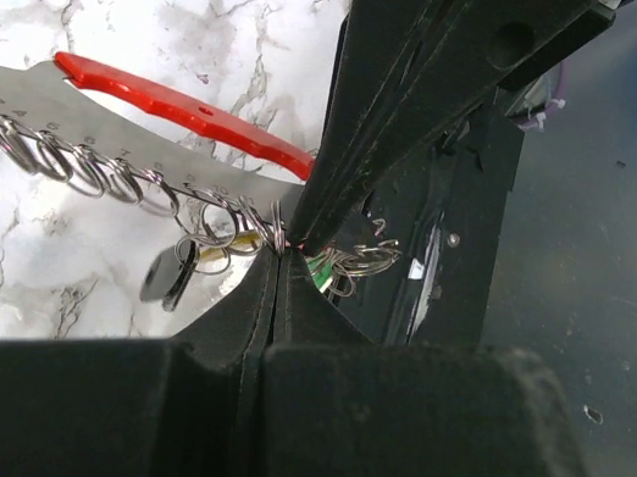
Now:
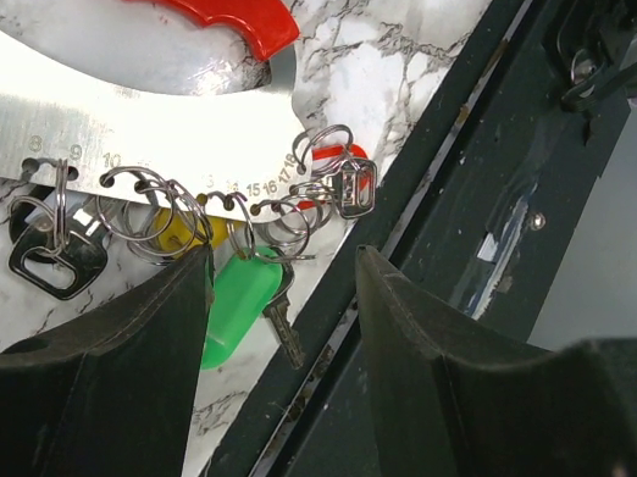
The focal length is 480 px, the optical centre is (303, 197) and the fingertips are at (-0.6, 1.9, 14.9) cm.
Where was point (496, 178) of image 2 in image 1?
[404, 218]
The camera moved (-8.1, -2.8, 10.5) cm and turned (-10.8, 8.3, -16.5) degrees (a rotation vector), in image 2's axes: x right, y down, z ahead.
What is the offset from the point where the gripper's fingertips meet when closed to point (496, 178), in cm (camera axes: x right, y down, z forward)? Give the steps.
Match in image 1: (404, 218)
Lens distortion: small
Without the rotation = (404, 218) rotated by (10.8, -8.3, 16.5) degrees = (337, 146)
Parallax in x = 337 - 496 = -159 px
Pixels from centre = 337 - 303 = 34 px
Depth = (focal length · move right - pixels from centre · move ahead) / parallax = (480 · (-8.1) - 34 · 10.5) / (-159) = (-3888 - 357) / (-159) = -4245 / (-159) = 26.7 cm
Right of the camera = (x - centre x) · depth / focal length = (496 - 303) · 26.7 / 480 = 10.7 cm
Down from the camera = (y - centre y) · depth / focal length = (178 - 197) · 26.7 / 480 = -1.1 cm
Offset = (right, down, depth) - fingertips = (10.7, -1.1, 26.7) - (-0.6, 1.9, 14.9) = (11.3, -3.0, 11.8) cm
Is that point where the fingertips would close? no
